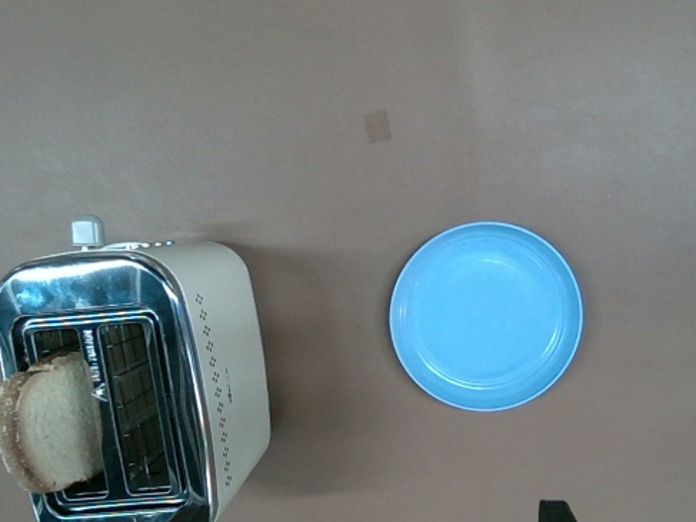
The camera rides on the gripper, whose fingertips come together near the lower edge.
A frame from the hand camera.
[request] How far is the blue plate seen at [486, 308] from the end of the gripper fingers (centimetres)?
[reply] about 43.4 cm
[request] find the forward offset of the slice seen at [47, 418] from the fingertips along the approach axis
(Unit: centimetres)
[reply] about 23.8 cm
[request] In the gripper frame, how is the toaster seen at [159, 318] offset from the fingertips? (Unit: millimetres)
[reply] 182 mm to the left, 29 mm up, 256 mm forward
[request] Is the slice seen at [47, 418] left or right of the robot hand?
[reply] left
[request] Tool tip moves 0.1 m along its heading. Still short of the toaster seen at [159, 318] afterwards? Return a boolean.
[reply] true
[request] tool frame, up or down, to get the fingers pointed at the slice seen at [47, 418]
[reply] down
